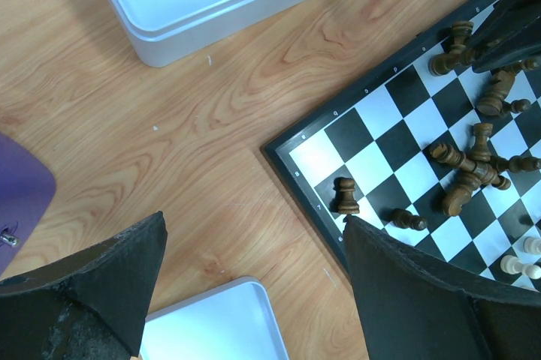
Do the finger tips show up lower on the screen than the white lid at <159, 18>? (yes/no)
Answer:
yes
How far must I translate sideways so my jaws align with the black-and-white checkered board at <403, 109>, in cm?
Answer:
11.8 cm right
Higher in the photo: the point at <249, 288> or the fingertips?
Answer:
the fingertips
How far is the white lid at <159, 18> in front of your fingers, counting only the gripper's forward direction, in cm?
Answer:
10.2 cm
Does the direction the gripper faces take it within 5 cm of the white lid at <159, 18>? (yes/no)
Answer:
no
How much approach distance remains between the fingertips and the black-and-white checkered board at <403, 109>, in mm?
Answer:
131 mm
